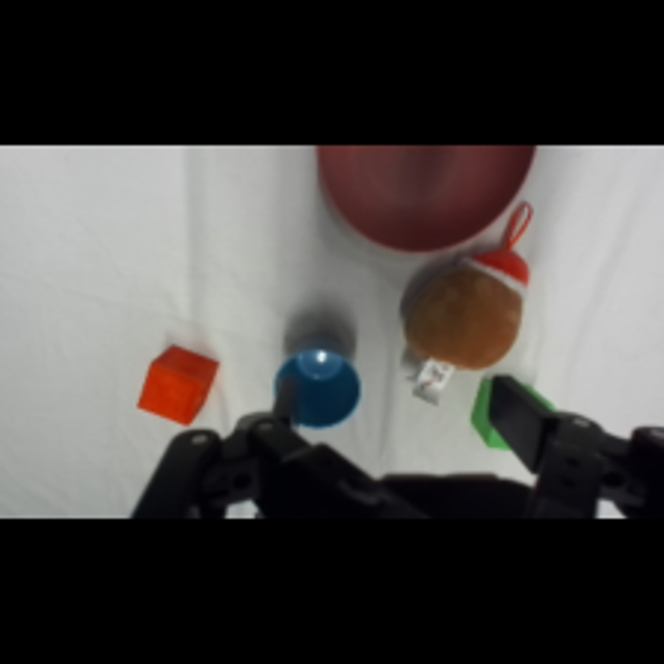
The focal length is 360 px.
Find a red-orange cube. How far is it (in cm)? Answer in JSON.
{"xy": [179, 383], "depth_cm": 36.1}
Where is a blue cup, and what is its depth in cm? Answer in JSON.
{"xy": [327, 386], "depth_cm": 39.5}
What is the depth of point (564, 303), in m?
0.383
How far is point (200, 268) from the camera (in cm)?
37.7
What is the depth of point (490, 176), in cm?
32.4
